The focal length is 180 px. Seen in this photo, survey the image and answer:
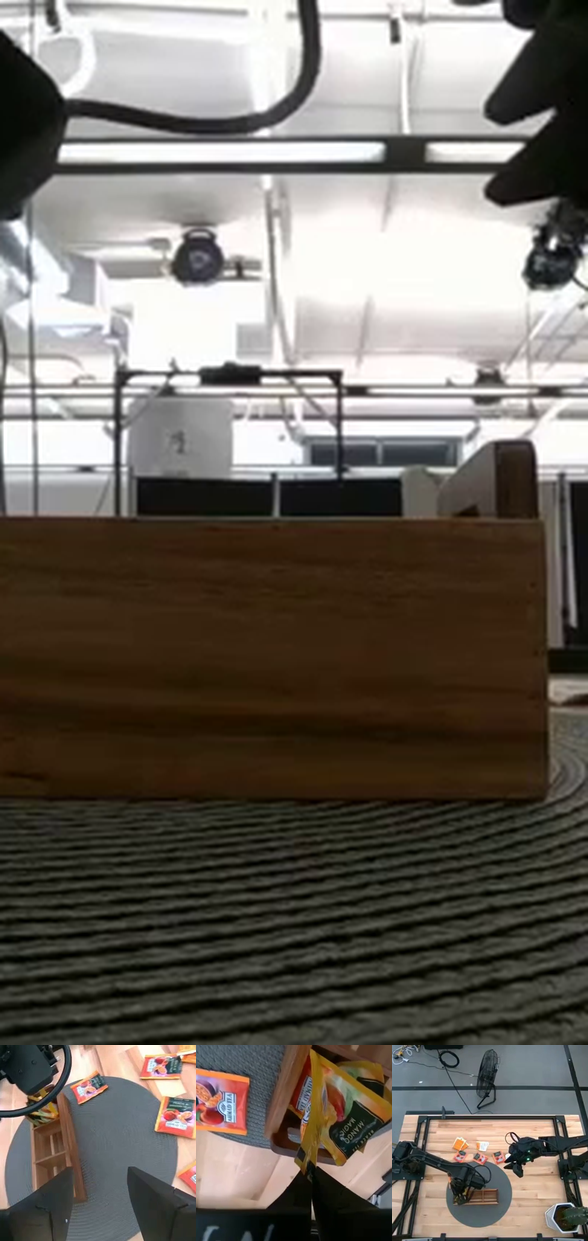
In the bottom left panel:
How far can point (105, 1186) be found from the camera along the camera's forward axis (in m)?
0.312

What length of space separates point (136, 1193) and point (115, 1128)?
0.265 metres

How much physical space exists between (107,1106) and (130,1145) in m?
0.108

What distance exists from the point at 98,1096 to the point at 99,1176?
0.599 feet

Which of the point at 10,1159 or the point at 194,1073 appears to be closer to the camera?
the point at 194,1073

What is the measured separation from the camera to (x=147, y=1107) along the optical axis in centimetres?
34.8

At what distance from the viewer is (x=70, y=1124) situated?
1.228 feet

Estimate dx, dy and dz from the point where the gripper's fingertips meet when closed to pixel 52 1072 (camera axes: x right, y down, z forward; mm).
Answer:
(-59, -106, 104)

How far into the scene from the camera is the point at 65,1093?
0.437m

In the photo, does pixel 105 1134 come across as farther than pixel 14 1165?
No

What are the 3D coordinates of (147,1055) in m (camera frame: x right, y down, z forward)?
(0.109, -0.195, 0.400)

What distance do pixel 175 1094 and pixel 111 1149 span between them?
15.8cm

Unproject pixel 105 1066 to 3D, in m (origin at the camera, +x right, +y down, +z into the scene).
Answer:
(0.017, -0.185, 0.432)

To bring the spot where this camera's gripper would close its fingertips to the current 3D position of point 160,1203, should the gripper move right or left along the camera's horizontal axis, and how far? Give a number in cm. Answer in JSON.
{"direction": "right", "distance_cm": 2.2}

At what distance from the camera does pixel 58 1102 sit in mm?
366

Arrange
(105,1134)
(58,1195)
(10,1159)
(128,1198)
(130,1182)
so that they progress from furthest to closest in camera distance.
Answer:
(10,1159), (105,1134), (128,1198), (130,1182), (58,1195)

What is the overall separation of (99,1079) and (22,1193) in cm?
30.7

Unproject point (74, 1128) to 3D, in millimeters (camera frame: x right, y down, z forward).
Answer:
(-53, -33, 386)

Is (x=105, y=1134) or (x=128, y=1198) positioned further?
(x=105, y=1134)

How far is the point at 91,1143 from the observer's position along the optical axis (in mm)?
357

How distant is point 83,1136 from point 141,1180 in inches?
11.37

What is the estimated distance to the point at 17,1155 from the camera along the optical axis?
40.9 centimetres

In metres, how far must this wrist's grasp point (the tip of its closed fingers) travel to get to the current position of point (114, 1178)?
0.210

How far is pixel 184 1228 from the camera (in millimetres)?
59

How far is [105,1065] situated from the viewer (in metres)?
0.434

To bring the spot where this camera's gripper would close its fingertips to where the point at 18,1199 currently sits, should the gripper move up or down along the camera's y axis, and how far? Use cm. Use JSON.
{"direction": "down", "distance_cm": 10.0}

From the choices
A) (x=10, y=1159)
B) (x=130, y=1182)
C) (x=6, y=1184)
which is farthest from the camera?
(x=10, y=1159)
